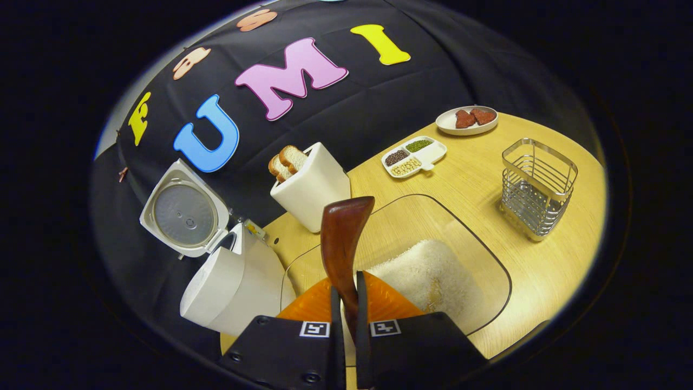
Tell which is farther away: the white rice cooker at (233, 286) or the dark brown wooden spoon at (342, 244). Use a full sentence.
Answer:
Of the white rice cooker at (233, 286) and the dark brown wooden spoon at (342, 244), the one farther from the camera is the white rice cooker.
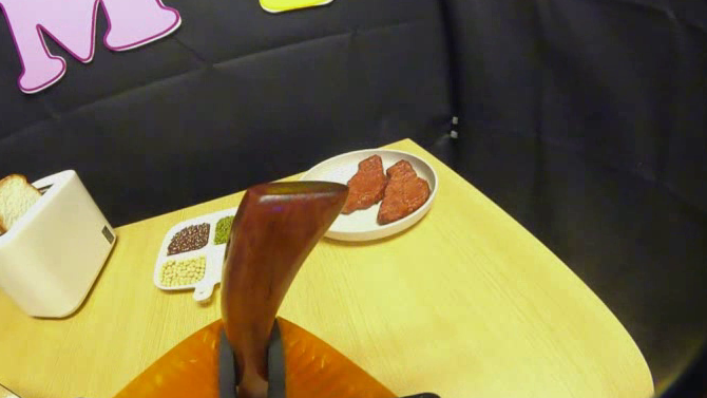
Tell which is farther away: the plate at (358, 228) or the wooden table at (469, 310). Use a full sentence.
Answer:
Of the plate at (358, 228) and the wooden table at (469, 310), the one farther from the camera is the plate.
